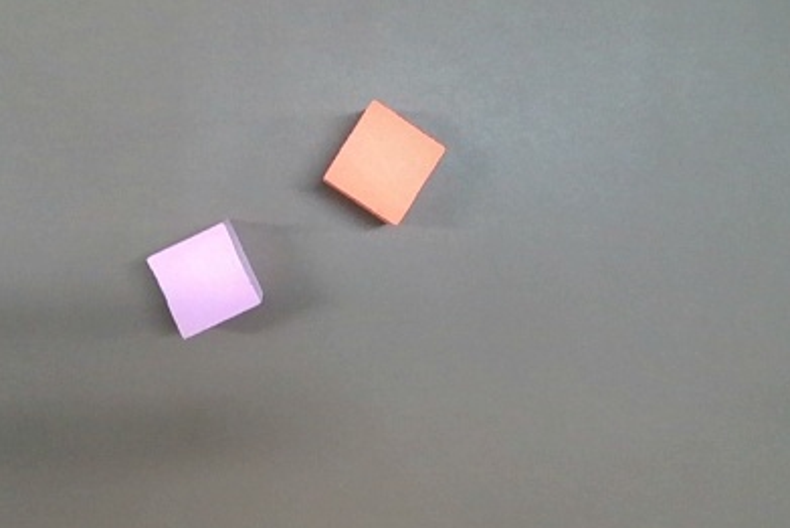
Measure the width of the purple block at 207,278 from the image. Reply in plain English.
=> I'd estimate 2.3 inches.
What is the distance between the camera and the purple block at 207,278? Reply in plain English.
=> I'd estimate 20.9 inches.
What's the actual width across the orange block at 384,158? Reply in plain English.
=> I'd say 2.3 inches.
